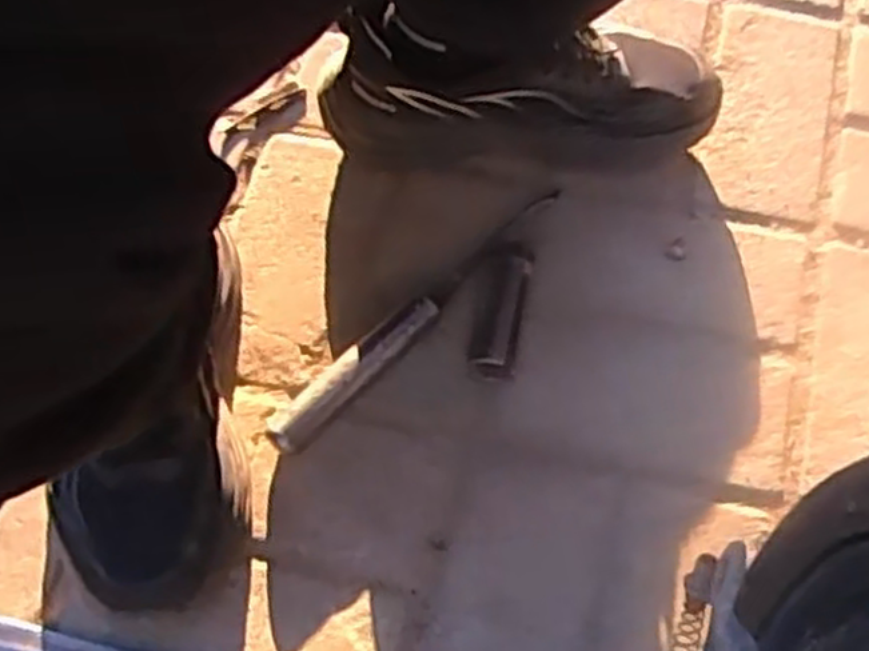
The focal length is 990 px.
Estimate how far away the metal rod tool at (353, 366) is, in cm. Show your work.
Opposite edges: (274, 447), (434, 300)
True size across the view ≈ 13.6 cm
Apparent size = √((434 − 274)² + (447 − 300)²) = 217 px
Distance = focal length × true size / apparent size = 990 × 13.6 / 217 = 62.0 cm
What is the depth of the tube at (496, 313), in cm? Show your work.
Opposite edges: (513, 247), (487, 379)
True size across the view ≈ 8.7 cm
Apparent size = √((513 − 487)² + (379 − 247)²) = 135 px
Distance = focal length × true size / apparent size = 990 × 8.7 / 135 = 63.8 cm
